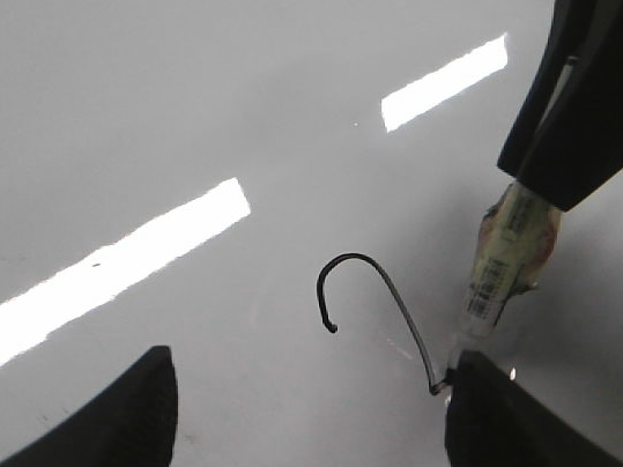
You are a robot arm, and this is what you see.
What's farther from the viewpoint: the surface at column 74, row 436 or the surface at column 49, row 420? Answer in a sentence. When the surface at column 74, row 436 and the surface at column 49, row 420 are compared by camera distance, the farther is the surface at column 49, row 420.
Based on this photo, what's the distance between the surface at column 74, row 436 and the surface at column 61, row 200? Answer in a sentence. A string stretched from the surface at column 74, row 436 to the surface at column 61, row 200 would measure 0.158 m.
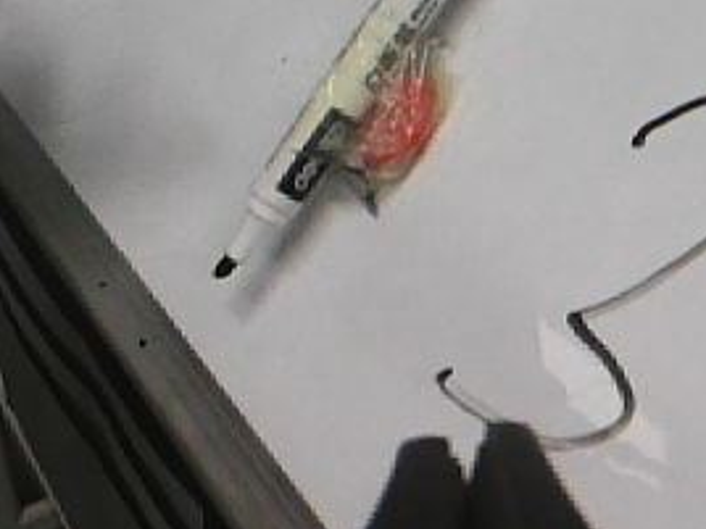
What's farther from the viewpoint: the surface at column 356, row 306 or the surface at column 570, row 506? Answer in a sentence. When the surface at column 356, row 306 and the surface at column 570, row 506 are compared by camera distance, the farther is the surface at column 356, row 306.
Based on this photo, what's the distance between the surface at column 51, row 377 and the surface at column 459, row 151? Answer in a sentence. A string stretched from the surface at column 51, row 377 to the surface at column 459, row 151 would measure 0.421 m.
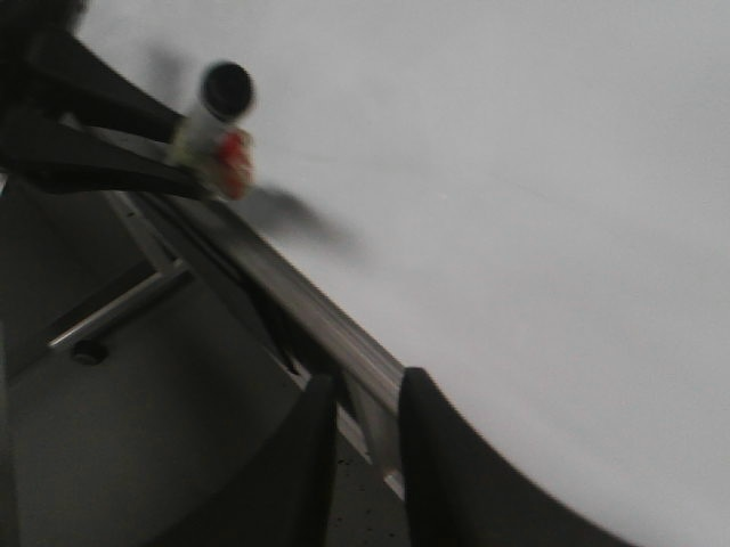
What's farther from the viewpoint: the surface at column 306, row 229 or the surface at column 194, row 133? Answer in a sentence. When the surface at column 306, row 229 and the surface at column 194, row 133 are compared by camera distance, the farther is the surface at column 306, row 229.
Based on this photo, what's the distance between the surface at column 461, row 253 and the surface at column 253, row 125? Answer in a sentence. A string stretched from the surface at column 461, row 253 to the surface at column 253, row 125 would measure 0.137 m.
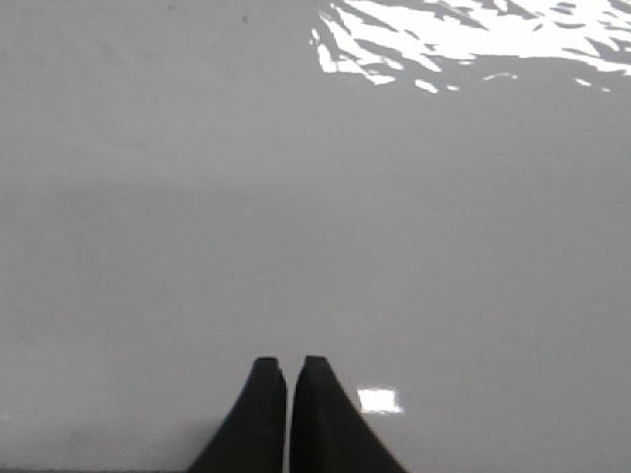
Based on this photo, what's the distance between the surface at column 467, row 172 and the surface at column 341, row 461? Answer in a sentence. A string stretched from the surface at column 467, row 172 to the surface at column 341, row 461 would measure 0.096 m.
